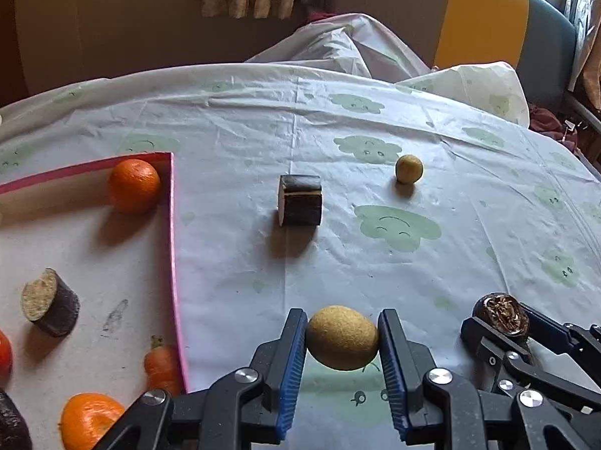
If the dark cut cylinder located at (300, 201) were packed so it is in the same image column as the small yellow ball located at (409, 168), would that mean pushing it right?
yes
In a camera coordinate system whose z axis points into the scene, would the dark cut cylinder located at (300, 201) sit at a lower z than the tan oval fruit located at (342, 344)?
no
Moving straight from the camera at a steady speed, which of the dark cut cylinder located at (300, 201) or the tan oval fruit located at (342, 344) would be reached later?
the dark cut cylinder
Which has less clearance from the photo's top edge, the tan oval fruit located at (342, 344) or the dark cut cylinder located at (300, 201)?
the dark cut cylinder
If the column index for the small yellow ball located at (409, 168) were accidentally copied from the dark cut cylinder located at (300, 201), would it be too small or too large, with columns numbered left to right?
too small
